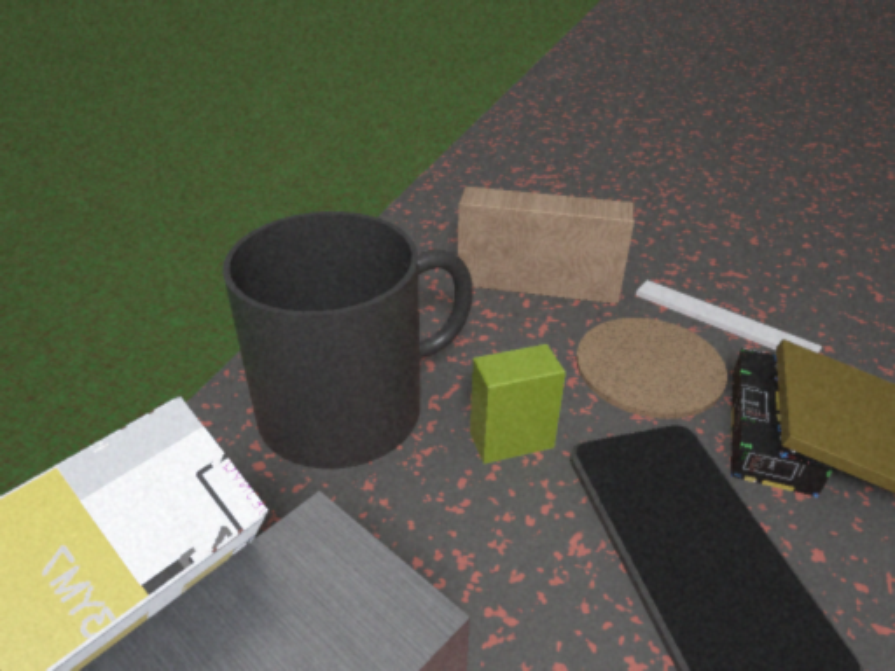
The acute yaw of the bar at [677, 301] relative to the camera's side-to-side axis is 38 deg.
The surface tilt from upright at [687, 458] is 90 deg.
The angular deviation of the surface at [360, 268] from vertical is 0 deg.
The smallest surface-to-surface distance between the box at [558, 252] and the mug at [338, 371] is 7.8 cm.
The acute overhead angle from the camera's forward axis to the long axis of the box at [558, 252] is 80 deg.
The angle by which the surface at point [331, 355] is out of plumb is 0 deg.
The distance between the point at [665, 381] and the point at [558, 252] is 10.9 cm.
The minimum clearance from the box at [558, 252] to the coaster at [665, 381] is 2.0 cm.
